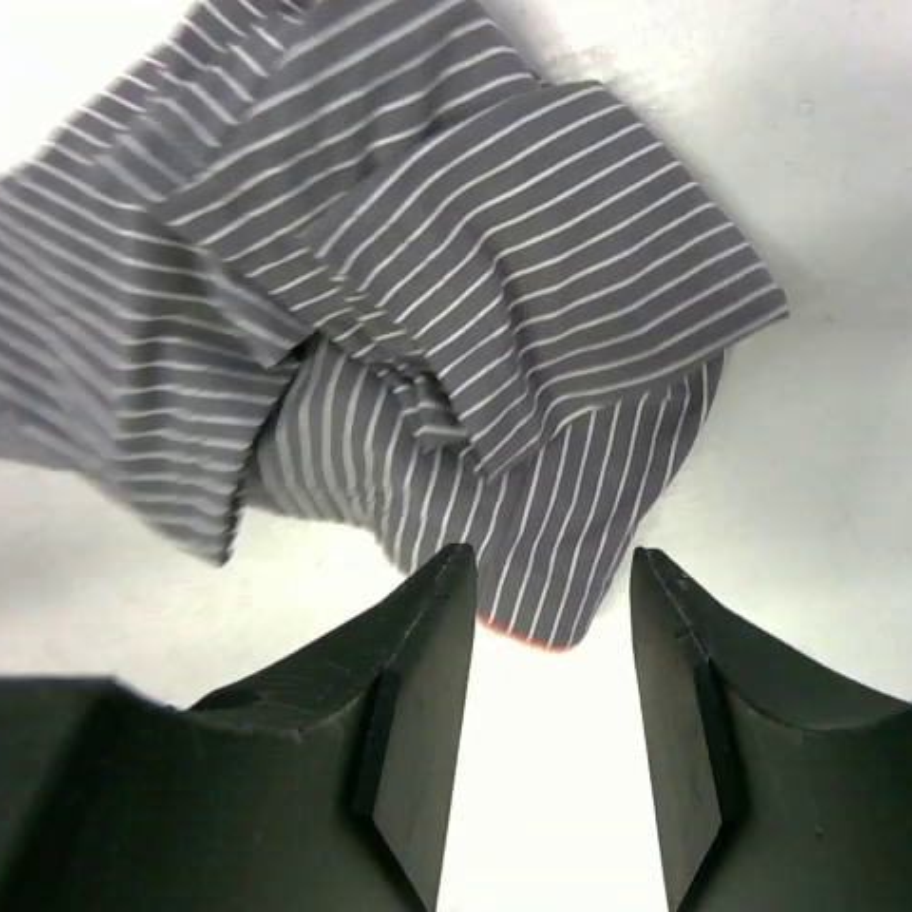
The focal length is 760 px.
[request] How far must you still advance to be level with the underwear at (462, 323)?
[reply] 7.2 cm.
